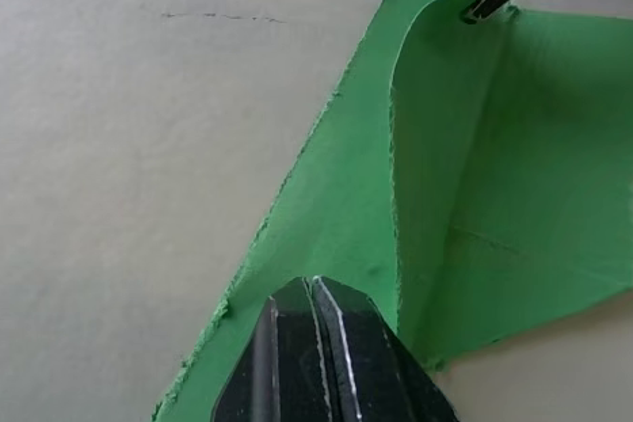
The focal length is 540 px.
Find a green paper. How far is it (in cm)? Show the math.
Pixel: (461, 185)
Endpoints: (281, 188), (531, 328)
Size in the image = √((531 − 281)² + (328 − 188)²) = 287 px
Actual size ≈ 5.9 cm
Depth = focal length × actual size / size in the image = 540 × 5.9 / 287 = 11.1 cm
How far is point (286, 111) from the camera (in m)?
0.128
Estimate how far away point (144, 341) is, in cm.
10.1
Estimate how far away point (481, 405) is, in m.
0.099
